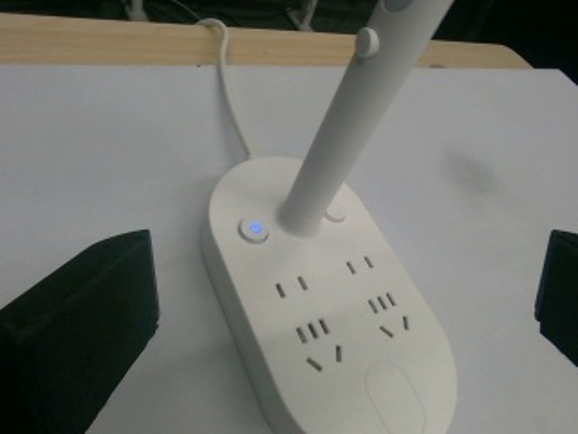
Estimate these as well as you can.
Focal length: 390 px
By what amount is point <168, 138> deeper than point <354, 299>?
0.071 m.
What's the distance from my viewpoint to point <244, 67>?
0.346 m.
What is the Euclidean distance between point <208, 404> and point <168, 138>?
0.172 m.
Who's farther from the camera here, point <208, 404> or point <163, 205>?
Point <163, 205>.
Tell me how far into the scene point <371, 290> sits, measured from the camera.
0.208 m.
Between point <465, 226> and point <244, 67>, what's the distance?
0.231 m.
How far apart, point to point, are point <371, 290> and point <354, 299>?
0.012 m.
